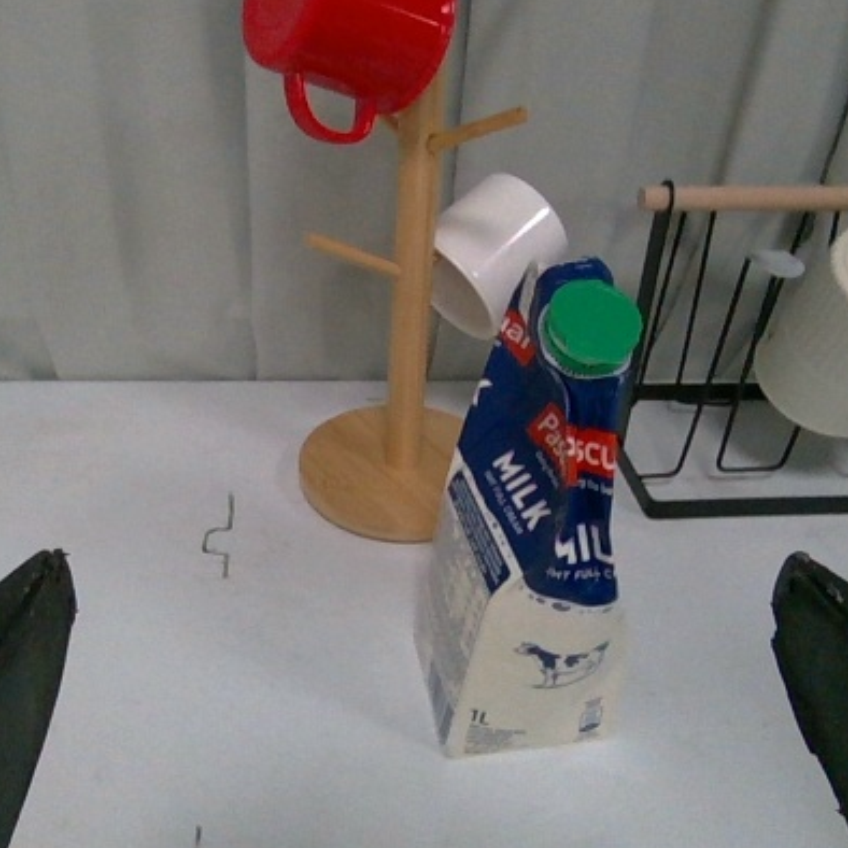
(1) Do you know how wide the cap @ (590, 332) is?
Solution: 3.1 cm
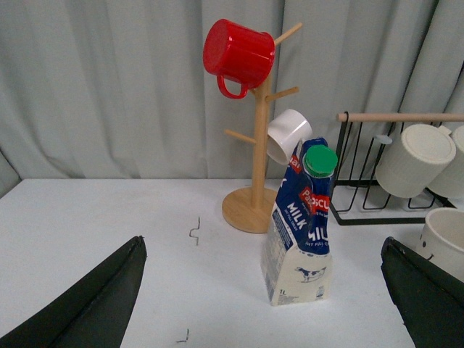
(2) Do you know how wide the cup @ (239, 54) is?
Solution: 8.9 cm
